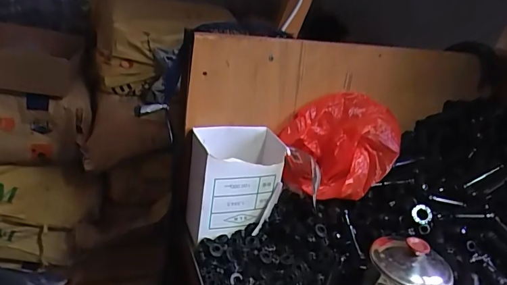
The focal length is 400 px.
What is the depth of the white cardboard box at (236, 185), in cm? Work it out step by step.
Opposite edges: (228, 125), (229, 236)
Actual span ≈ 15.9 cm
Span in the image = sqrt((229 - 228)^2 + (236 - 125)^2) = 111 px
Depth = focal length * actual span / span in the image = 400 * 15.9 / 111 = 57.3 cm
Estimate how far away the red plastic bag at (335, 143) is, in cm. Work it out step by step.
Opposite edges: (278, 136), (400, 136)
Actual span ≈ 18.4 cm
Span in the image = 400 - 278 = 122 px
Depth = focal length * actual span / span in the image = 400 * 18.4 / 122 = 60.3 cm
